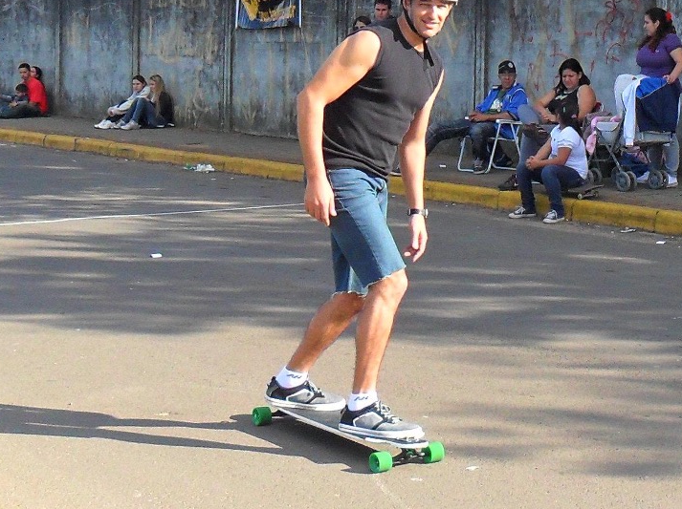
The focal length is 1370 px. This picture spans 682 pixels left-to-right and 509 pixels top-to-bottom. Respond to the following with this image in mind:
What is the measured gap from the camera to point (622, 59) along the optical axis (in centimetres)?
1474

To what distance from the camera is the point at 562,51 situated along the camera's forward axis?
1542 centimetres

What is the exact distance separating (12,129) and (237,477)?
55.8 ft

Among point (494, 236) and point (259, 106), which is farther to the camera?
point (259, 106)

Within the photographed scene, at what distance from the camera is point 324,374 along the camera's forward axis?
261 inches

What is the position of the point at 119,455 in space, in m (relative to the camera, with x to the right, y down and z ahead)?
(-0.87, 0.79, 5.35)

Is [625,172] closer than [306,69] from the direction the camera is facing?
Yes

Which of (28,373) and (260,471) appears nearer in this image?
(260,471)

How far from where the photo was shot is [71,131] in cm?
2085

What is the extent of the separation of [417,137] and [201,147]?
12.6 metres

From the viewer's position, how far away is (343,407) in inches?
222

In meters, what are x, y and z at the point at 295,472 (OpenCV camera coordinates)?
(-0.17, 0.83, 5.20)

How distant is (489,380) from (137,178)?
975 centimetres

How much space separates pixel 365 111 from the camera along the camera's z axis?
17.4 ft

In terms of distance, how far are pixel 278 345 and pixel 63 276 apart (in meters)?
2.49

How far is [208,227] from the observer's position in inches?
450

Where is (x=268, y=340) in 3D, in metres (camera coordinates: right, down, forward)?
(-0.39, 0.46, 7.32)

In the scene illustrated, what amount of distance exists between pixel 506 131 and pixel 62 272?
693 cm

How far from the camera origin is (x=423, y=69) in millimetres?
5404

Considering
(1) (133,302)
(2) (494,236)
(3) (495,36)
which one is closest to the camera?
(1) (133,302)

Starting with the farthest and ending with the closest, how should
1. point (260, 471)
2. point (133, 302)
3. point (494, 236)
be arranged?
point (494, 236)
point (133, 302)
point (260, 471)

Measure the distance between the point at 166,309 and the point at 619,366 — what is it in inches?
107

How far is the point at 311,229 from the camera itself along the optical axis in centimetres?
1141
